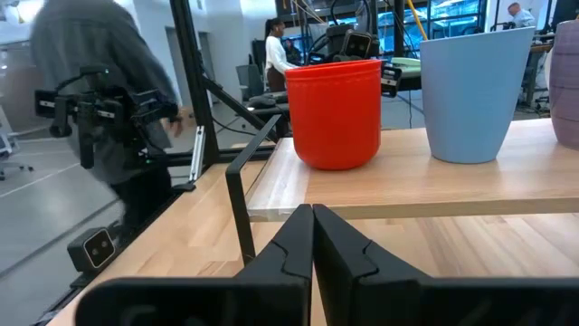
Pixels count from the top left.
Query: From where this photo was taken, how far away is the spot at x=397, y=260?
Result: Around 6.6 centimetres
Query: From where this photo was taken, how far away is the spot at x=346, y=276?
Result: Around 6.5 centimetres
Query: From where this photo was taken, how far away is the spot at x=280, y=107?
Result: Around 118.3 centimetres
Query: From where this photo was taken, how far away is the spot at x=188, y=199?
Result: Around 60.4 centimetres
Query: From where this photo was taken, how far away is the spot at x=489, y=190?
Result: Around 20.1 centimetres
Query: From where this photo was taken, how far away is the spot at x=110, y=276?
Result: Around 39.5 centimetres
